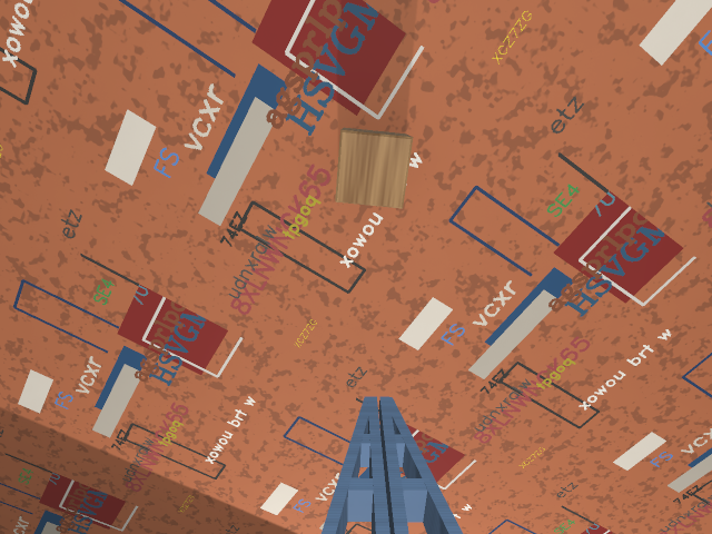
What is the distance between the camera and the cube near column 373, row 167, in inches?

The cube near column 373, row 167 appears at a camera distance of 7.9 in.

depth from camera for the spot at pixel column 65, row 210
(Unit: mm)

Along the camera's viewing axis, the spot at pixel column 65, row 210 is 252 mm out.

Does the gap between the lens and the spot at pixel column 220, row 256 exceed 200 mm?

Yes.

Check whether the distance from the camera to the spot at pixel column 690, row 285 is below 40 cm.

Yes.

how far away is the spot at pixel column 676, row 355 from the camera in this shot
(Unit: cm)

The spot at pixel column 676, row 355 appears at a camera distance of 28.6 cm.

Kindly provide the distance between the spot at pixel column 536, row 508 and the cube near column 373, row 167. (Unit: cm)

The estimated distance from the cube near column 373, row 167 to the spot at pixel column 536, row 508 is 36.4 cm.

